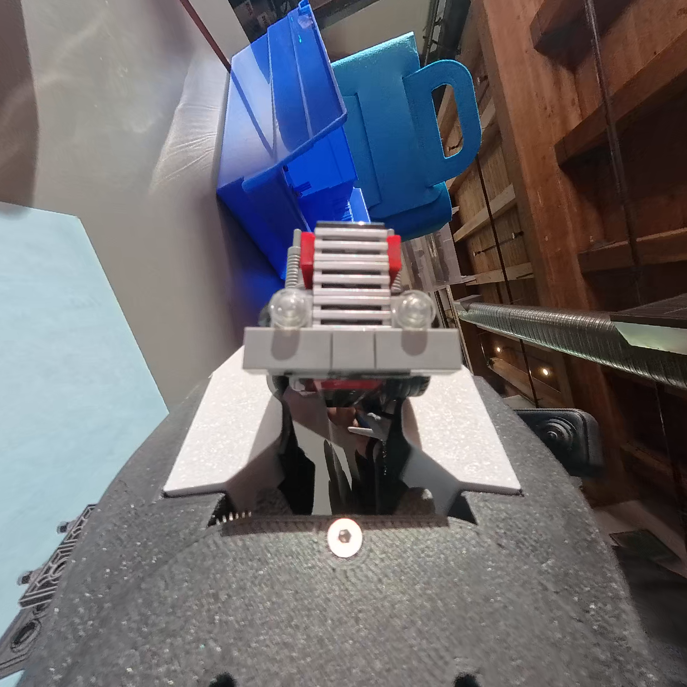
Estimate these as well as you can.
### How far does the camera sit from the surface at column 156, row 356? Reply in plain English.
In camera coordinates, the surface at column 156, row 356 has a depth of 4.5 inches.

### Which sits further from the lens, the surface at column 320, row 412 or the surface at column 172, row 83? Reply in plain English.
In terms of distance to the camera, between the surface at column 172, row 83 and the surface at column 320, row 412 the larger belongs to the surface at column 320, row 412.

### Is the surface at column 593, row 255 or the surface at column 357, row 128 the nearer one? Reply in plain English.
Of the two, the surface at column 593, row 255 and the surface at column 357, row 128, the one nearest the camera is the surface at column 357, row 128.

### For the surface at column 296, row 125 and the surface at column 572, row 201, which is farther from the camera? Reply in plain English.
Comparing the surface at column 296, row 125 with the surface at column 572, row 201, the object at greater depth is the surface at column 572, row 201.

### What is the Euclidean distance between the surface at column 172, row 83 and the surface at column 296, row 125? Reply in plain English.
Going straight from the surface at column 172, row 83 to the surface at column 296, row 125 covers 3.3 inches.

